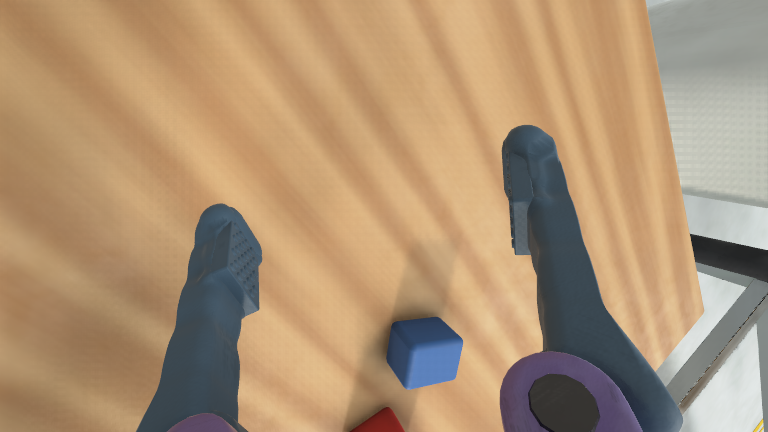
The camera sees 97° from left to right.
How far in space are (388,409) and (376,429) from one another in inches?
0.77

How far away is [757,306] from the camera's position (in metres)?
1.168

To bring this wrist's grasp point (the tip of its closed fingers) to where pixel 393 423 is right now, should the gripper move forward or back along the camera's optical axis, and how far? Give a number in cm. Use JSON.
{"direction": "forward", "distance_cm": 15.4}

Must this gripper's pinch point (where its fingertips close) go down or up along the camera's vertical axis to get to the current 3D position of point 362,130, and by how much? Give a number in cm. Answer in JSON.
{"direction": "up", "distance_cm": 5.1}

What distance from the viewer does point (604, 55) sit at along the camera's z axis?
31.2cm

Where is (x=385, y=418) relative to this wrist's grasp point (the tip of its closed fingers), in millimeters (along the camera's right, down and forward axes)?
(6, 183, 160)

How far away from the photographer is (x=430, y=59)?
24.2 cm

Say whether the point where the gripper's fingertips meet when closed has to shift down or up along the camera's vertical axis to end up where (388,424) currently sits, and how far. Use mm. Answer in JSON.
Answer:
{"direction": "down", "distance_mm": 185}

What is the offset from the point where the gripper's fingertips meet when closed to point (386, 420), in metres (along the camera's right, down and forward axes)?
(0.007, 0.184, 0.158)

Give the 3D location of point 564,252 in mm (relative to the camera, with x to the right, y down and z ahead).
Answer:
(41, 8, 77)

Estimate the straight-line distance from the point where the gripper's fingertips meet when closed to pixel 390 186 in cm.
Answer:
12.1

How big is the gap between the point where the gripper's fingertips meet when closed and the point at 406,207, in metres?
0.132

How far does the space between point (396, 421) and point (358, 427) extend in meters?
0.034

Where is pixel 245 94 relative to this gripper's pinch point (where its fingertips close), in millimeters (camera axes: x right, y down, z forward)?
(-76, -63, 64)

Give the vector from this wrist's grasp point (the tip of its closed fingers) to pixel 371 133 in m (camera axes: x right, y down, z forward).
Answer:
(-0.004, -0.050, 0.103)

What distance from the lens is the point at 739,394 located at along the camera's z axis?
305.7 cm

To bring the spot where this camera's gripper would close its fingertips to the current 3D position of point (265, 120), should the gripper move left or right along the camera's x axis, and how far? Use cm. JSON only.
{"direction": "left", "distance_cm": 6.7}

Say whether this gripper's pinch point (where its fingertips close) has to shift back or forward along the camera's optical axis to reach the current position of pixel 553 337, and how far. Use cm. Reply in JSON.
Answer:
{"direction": "back", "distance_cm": 7.2}

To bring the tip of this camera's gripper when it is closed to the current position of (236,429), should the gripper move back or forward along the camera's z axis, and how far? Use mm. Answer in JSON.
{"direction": "back", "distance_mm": 67}

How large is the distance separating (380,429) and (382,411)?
16 mm
